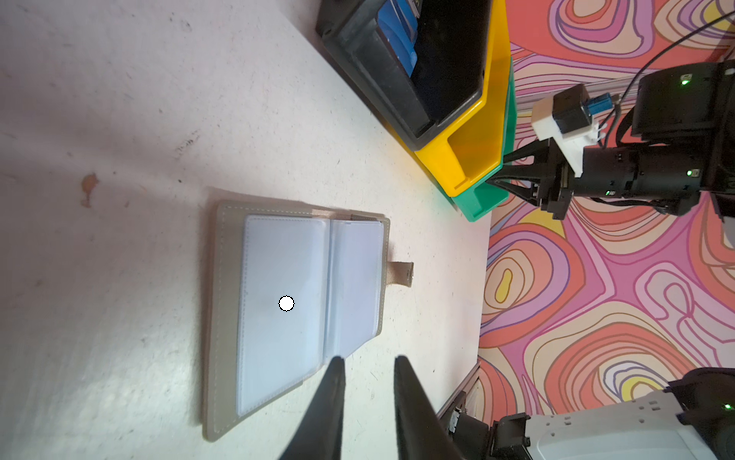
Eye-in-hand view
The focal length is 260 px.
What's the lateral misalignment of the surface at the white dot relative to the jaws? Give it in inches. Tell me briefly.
1.8 in to the left, approximately.

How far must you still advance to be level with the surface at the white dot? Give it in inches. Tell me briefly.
I'd say 2.1 in.

